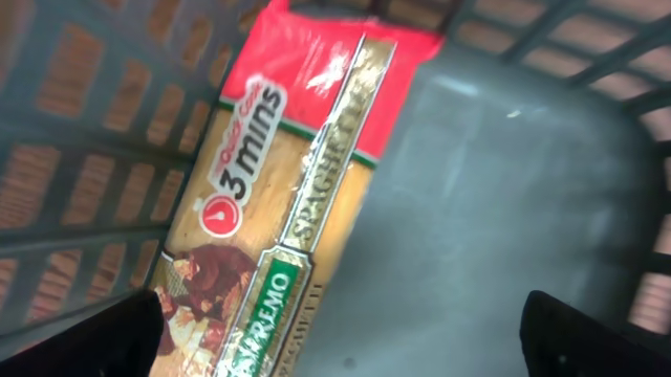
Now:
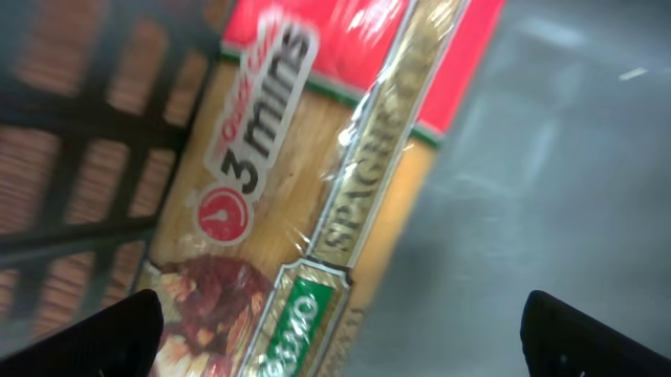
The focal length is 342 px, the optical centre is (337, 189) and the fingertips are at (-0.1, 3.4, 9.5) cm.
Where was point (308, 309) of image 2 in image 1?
[282, 282]
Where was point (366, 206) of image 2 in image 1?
[321, 208]
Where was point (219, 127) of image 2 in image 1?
[218, 153]
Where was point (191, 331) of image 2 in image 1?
[196, 301]
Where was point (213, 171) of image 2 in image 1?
[214, 184]
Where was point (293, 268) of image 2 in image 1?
[270, 252]
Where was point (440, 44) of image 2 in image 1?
[369, 97]
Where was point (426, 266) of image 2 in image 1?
[374, 255]
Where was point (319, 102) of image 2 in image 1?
[287, 136]
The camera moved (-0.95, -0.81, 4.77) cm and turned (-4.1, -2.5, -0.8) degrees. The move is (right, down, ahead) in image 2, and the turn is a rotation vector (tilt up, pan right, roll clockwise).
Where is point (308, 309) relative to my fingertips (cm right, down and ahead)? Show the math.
Match in image 1: (282, 282)
Lens distortion: small
Corrected for the turn = (282, 282) rotated by (4.1, 2.5, 0.8) degrees = (297, 255)
Parallax in y = 255 - 309 = -54 px
Pixels from centre = 255 - 189 = 66 px
Depth = (focal length * move down - pixels from centre * move ahead) / parallax = (342 * (-0.81) - 66 * 4.77) / (-54) = (-277.02 - 314.82) / (-54) = -591.84 / (-54) = 11.0 cm
Right of the camera = (x - centre x) * depth / focal length = (308 - 337) * 11.0 / 342 = -0.9 cm
Down from the camera = (y - centre y) * depth / focal length = (309 - 189) * 11.0 / 342 = 3.9 cm
From the fingertips = (right, down, depth) - fingertips = (-0.9, 3.9, 11.0) - (-0.1, 3.4, 9.5) = (-0.8, 0.5, 1.5) cm
Between the fingers? maybe
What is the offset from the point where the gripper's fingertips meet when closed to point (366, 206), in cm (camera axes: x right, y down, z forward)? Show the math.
Match in image 1: (321, 208)
Lens distortion: small
Corrected for the turn = (321, 208) rotated by (4.1, 2.5, 0.8) degrees = (336, 183)
Parallax in x = 336 - 366 = -30 px
Pixels from centre = 336 - 337 = -1 px
Depth = (focal length * move right - pixels from centre * move ahead) / parallax = (342 * (-0.95) - (-1) * 4.77) / (-30) = (-324.9 - (-4.77)) / (-30) = -320.13 / (-30) = 10.7 cm
Right of the camera = (x - centre x) * depth / focal length = (366 - 337) * 10.7 / 342 = 0.9 cm
Down from the camera = (y - centre y) * depth / focal length = (206 - 189) * 10.7 / 342 = 0.5 cm
From the fingertips = (right, down, depth) - fingertips = (0.9, 0.5, 10.7) - (-0.1, 3.4, 9.5) = (1.0, -2.9, 1.2) cm
Between the fingers? no
